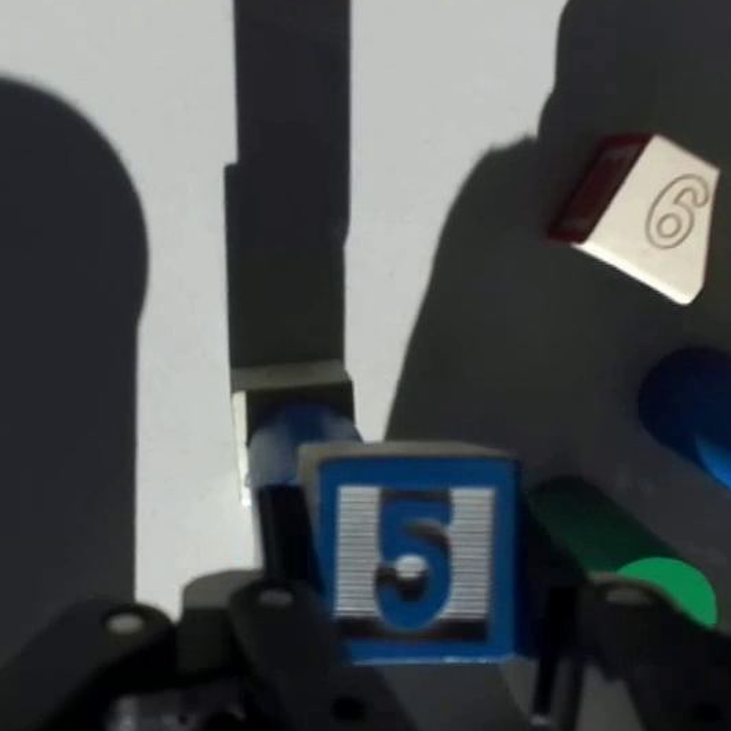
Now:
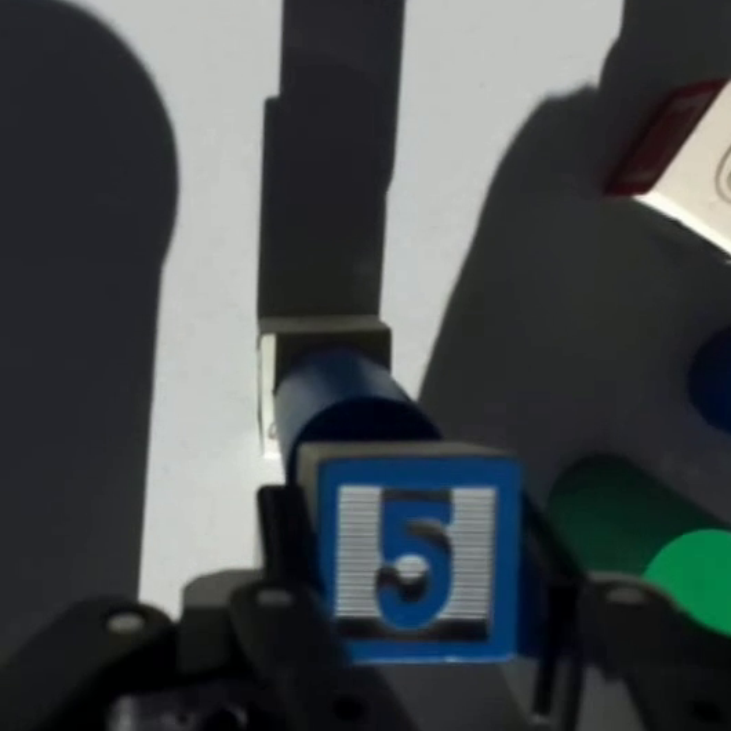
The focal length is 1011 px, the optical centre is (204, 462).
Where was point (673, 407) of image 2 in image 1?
[625, 429]
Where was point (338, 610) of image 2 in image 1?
on the gripper
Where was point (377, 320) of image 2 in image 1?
[341, 368]
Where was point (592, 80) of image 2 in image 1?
[531, 131]
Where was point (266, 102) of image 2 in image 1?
[226, 168]
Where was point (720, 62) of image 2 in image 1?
[648, 114]
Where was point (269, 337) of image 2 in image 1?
[240, 393]
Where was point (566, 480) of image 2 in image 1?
[527, 503]
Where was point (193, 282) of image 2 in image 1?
[168, 338]
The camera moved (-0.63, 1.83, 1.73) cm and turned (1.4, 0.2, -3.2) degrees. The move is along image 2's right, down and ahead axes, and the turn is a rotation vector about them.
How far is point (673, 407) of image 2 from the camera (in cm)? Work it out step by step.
In image 1: (625, 429)
Lens distortion: small
Corrected for the turn = (625, 429) rotated by (-1.4, -0.2, 3.2) degrees = (621, 477)
Shift in y = 477 − 407 = 70 px
Pixels from centre = 477 − 462 = 15 px
Depth = (focal length × move down − pixels from centre × move ahead) / shift = (1011 × 1.83 − 15 × 1.73) / 70 = (1850.13 − 25.95) / 70 = 1824.18 / 70 = 26.1 cm
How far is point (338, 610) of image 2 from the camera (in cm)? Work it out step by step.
In image 1: it moves with the camera, so can't triangulate
Depth by eye ≈ 14.6 cm
